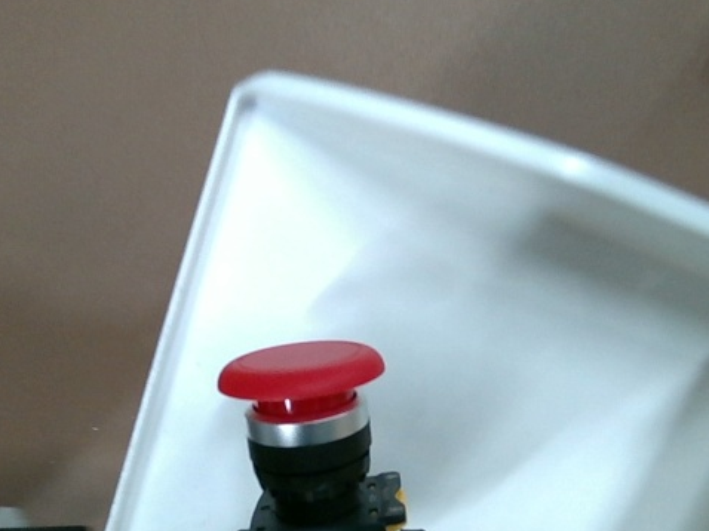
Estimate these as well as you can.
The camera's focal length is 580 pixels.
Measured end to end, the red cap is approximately 3.9 cm.
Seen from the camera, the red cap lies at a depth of 13.2 cm.
